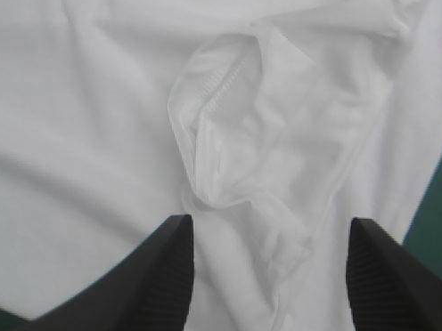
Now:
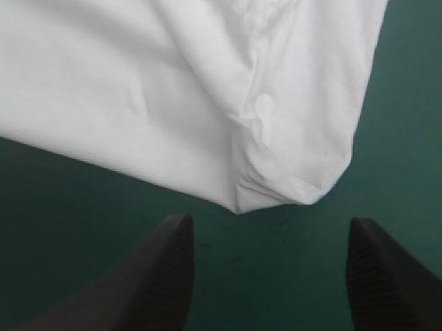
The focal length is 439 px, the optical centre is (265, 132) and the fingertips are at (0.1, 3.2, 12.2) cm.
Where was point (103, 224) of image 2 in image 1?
out of view
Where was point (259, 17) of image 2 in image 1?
[283, 268]
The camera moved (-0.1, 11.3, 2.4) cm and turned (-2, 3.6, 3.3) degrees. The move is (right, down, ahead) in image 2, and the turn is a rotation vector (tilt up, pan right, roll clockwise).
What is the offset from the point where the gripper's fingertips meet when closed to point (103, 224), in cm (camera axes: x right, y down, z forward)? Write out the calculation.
Match in image 1: out of view, so can't triangulate
Depth ≈ 24.4 cm
Right of the camera = (x - centre x) * depth / focal length = (103 - 265) * 24.4 / 439 = -9.0 cm
Down from the camera = (y - centre y) * depth / focal length = (224 - 132) * 24.4 / 439 = 5.1 cm
From the fingertips = (right, down, depth) - fingertips = (-9.0, 5.1, 24.4) - (0.1, 3.2, 12.2) = (-9.1, 1.9, 12.2) cm
Between the fingers? no
